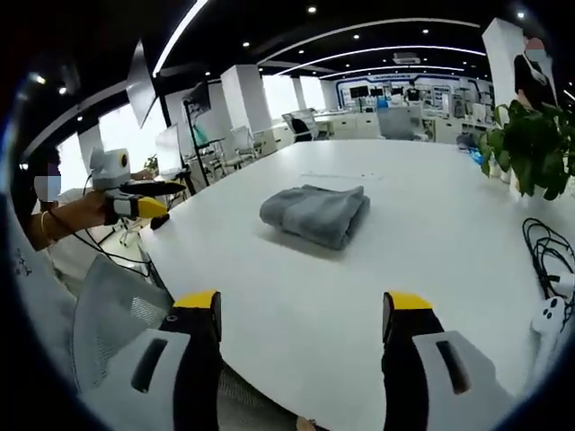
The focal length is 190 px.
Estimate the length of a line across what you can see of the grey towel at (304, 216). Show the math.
True size: about 21.5 cm
Endpoints: (260, 216), (362, 217)
Size in pixels = sqrt((362 - 260)^2 + (217 - 216)^2) = 102 px
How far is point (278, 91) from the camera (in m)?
5.26
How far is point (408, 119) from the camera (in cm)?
193.2
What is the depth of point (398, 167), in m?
0.59
